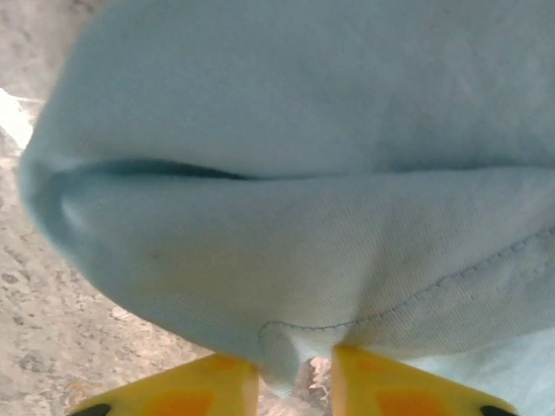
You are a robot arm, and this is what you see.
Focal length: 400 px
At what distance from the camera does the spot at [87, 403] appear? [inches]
The camera is 2.6 inches from the spot at [87, 403].
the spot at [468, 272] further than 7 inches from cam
no
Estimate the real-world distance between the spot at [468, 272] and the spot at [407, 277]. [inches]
That's roughly 0.5 inches.
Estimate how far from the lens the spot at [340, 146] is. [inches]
Maybe 2.6 inches.
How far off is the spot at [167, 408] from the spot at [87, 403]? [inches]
I get 0.5 inches.
